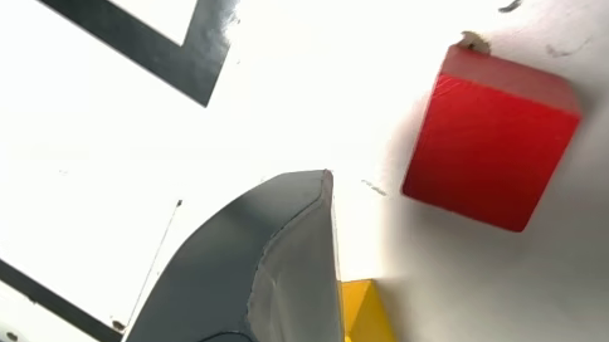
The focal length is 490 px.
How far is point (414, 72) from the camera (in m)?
0.173
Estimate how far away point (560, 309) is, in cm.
20.4
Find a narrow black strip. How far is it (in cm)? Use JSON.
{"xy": [83, 317], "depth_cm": 30.4}
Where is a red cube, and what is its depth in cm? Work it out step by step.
Pixel: (500, 122)
Opposite edges: (425, 118), (557, 161)
Size in pixels = √((557 − 425)² + (161 − 118)²) = 139 px
Actual size ≈ 3.7 cm
Distance = focal length × actual size / size in pixels = 490 × 3.7 / 139 = 13.0 cm
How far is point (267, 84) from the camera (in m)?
0.192
